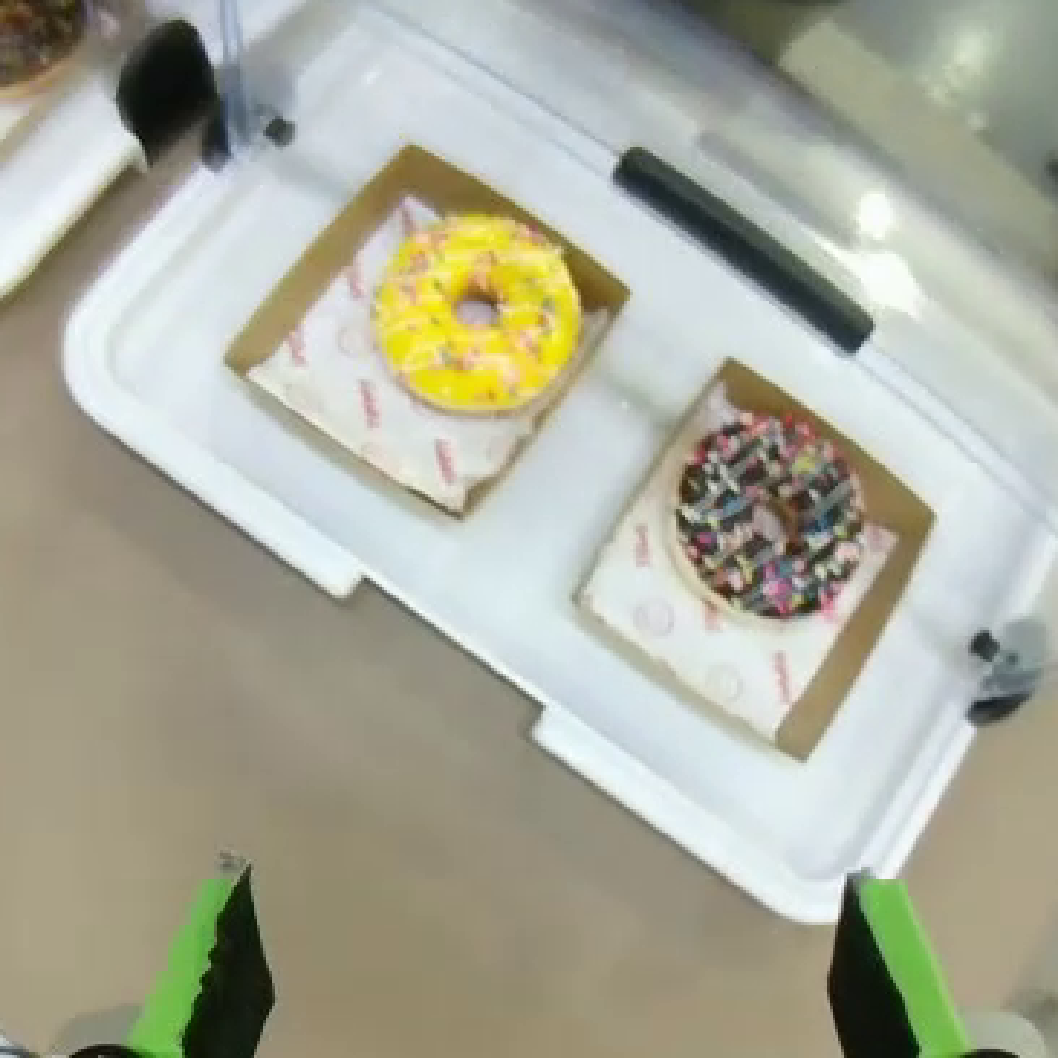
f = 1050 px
Which direction, right or left, gets the dark sprinkled donut @ <13, 21> over to the yellow donut @ <463, 368>?
right

Estimate the width of the yellow donut @ <463, 368>: is it below 15 centimeters?
yes

For the yellow donut @ <463, 368> to reach the dark sprinkled donut @ <13, 21>, which vertical direction in the image does it need to move?
up

